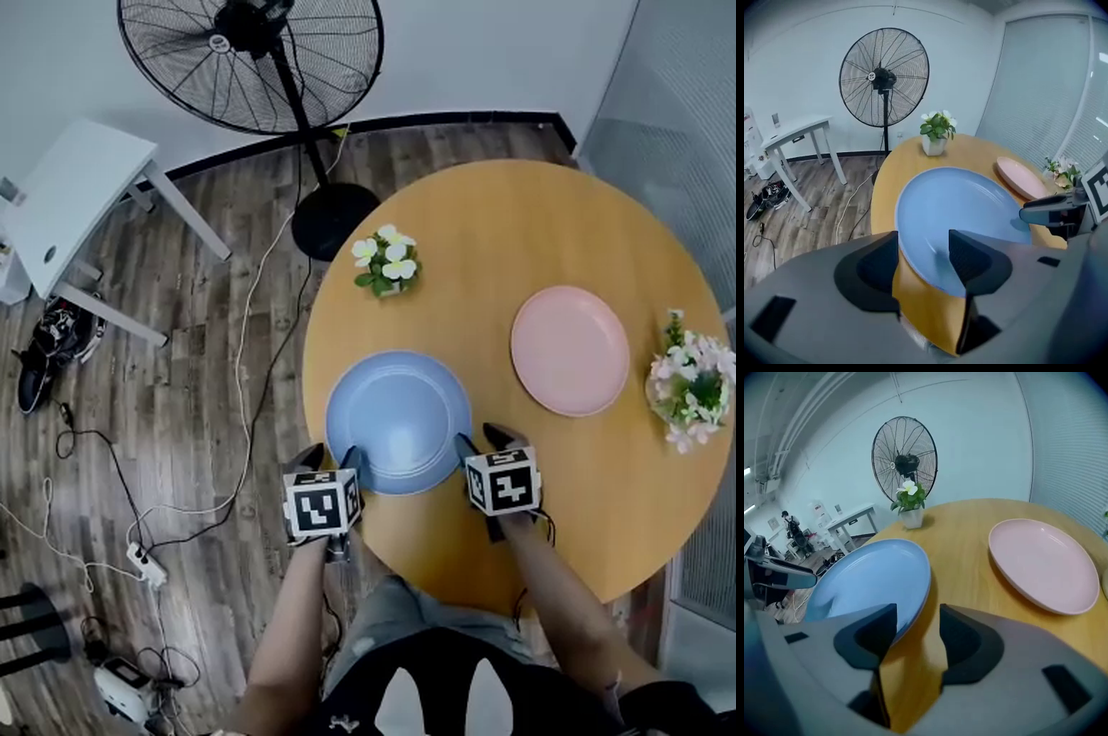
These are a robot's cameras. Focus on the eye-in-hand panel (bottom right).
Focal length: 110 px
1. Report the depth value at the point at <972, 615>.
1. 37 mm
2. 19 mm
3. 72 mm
3
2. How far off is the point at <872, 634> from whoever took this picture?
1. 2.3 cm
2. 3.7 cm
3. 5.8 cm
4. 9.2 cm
3
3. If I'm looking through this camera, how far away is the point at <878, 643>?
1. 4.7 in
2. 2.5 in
2
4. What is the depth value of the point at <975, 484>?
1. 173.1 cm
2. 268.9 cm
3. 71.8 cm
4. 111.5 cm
4
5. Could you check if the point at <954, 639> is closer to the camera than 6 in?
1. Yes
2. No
1
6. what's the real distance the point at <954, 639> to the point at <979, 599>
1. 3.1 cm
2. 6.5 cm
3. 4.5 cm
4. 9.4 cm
4
